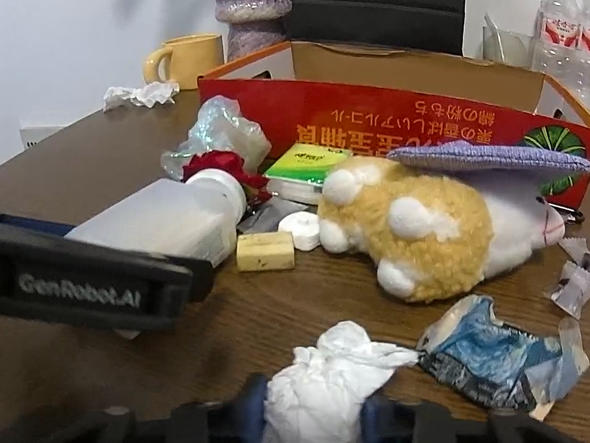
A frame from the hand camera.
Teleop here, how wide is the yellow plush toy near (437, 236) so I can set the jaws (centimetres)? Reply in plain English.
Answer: Measured across, the yellow plush toy near (437, 236) comes to 5.9 cm.
